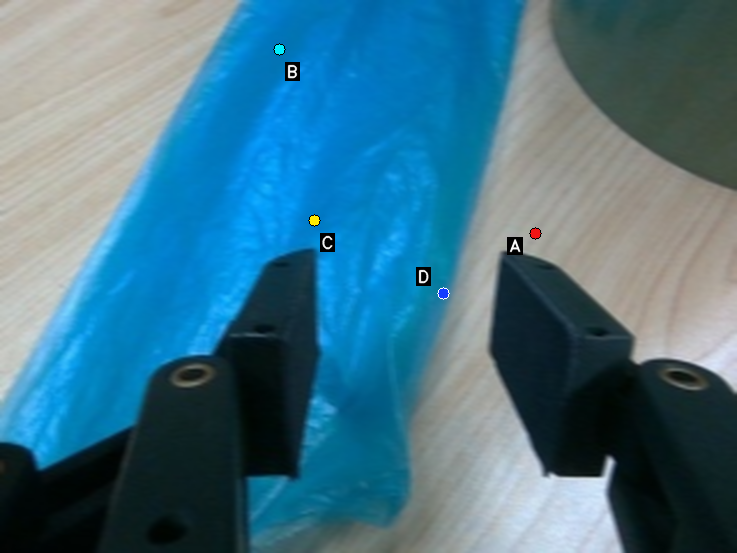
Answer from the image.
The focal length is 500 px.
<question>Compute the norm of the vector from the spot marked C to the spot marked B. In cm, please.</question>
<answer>7.1</answer>
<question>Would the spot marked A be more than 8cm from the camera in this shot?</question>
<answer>Yes</answer>
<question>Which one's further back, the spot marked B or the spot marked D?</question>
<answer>spot marked B</answer>
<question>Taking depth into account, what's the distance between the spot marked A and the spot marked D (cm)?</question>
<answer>4.0</answer>
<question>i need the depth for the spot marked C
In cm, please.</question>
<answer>15.5</answer>
